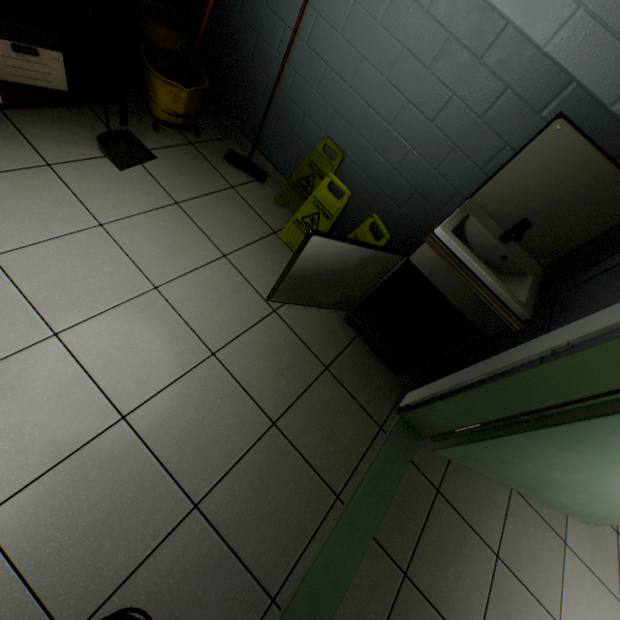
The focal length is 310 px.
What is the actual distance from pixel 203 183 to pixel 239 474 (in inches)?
77.9

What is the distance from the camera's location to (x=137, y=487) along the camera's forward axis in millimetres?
1283

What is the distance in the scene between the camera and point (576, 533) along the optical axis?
7.30 ft

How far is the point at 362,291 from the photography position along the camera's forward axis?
77.1 inches

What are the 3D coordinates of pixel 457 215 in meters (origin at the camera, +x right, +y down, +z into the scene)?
(0.78, -0.50, 1.63)

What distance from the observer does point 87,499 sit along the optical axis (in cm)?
120

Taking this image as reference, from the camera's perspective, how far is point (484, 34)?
1512mm

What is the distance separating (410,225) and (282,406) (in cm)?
150

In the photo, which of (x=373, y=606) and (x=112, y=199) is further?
(x=112, y=199)

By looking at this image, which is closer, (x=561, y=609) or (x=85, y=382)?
(x=85, y=382)

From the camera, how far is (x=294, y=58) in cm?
212

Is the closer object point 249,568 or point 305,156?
point 249,568

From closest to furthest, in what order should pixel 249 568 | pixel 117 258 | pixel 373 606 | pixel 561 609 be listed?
1. pixel 249 568
2. pixel 373 606
3. pixel 117 258
4. pixel 561 609

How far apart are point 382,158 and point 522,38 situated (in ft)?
2.80

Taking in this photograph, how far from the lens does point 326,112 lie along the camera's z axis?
216cm

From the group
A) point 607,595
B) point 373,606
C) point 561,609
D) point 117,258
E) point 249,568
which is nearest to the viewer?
point 249,568

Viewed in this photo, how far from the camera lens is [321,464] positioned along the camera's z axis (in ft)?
5.46

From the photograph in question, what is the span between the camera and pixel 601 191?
151 cm

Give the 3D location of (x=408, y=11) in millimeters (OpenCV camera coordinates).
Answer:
(521, -1584, 1643)

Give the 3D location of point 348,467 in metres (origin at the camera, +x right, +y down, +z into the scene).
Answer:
(0.21, 0.88, 1.72)

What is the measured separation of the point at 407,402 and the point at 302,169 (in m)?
1.86

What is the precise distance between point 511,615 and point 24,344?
2.84 m

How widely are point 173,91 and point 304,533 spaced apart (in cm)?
280
